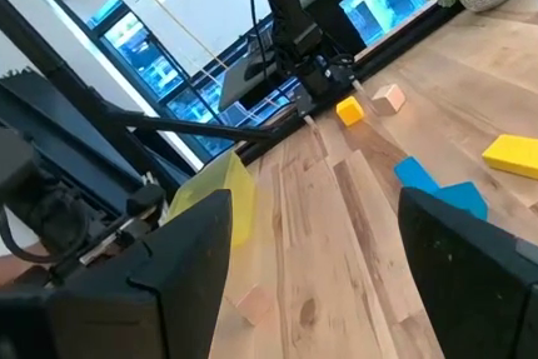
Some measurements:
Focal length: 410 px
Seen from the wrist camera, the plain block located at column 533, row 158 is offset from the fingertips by 18.3 centimeters right.
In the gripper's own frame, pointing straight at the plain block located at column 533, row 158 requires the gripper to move down.
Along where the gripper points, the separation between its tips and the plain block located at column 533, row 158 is 19.1 centimeters.
